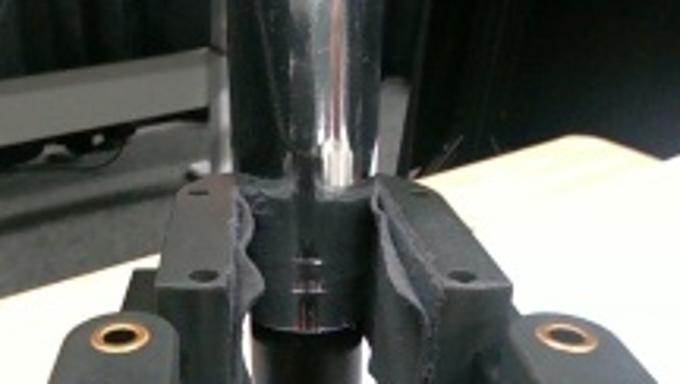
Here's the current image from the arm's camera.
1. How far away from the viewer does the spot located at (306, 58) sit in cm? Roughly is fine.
8
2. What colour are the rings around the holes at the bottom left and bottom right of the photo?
Copper or gold
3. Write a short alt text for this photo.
A shiny, dark cylindrical object stands upright between the two jaws of a gripper, with a pale table behind.
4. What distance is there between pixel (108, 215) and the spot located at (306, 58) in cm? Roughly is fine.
180
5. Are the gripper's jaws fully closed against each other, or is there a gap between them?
Open, with a gap between them
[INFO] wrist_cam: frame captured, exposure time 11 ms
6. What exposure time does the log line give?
The log line gives an exposure time of 11 ms.
